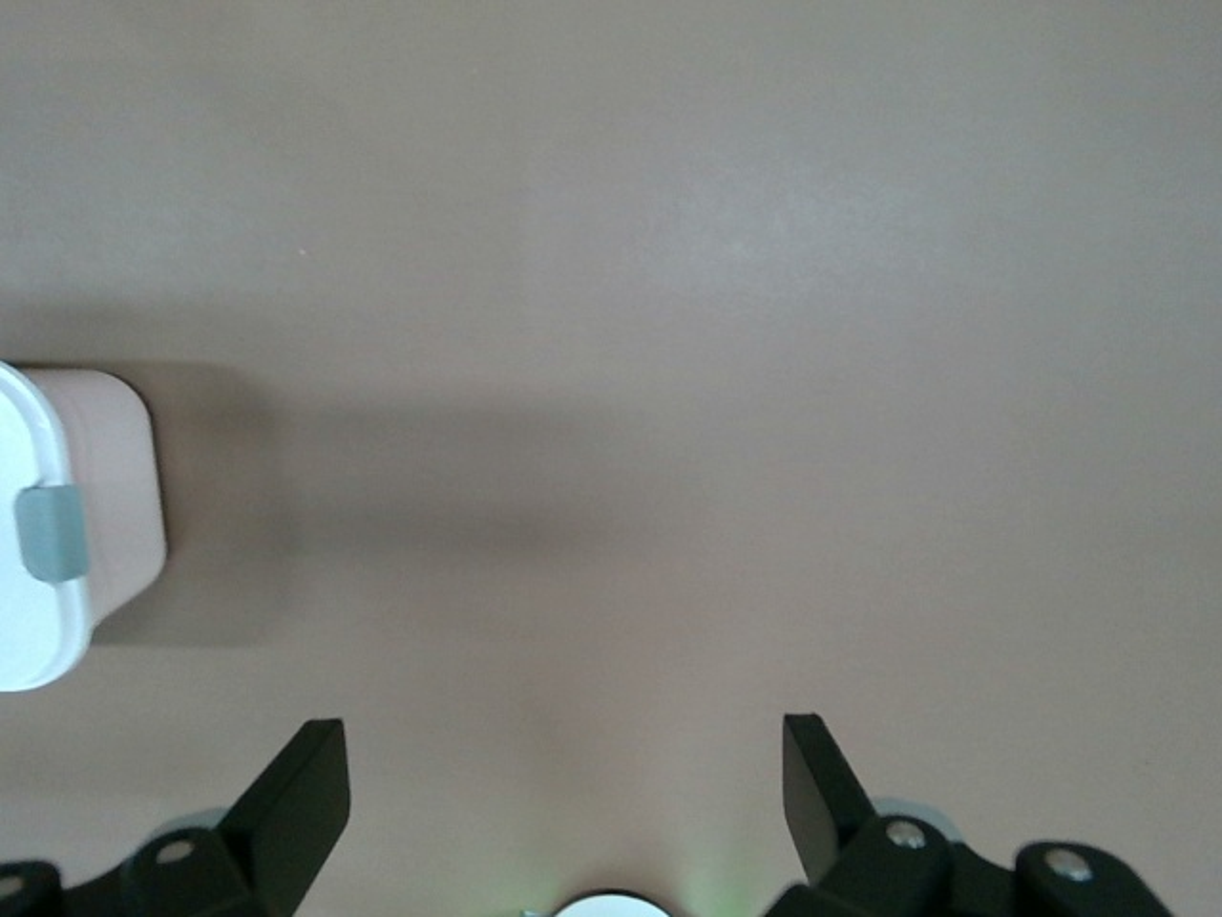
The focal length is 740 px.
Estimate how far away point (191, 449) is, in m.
0.632
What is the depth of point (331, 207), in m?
0.584
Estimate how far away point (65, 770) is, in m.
0.707
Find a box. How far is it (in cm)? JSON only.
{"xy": [77, 518], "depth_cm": 49.8}
